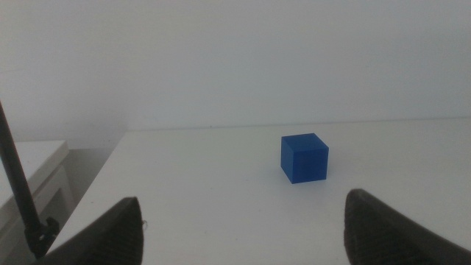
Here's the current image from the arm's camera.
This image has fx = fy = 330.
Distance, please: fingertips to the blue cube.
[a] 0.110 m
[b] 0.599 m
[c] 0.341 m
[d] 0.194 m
[c] 0.341 m
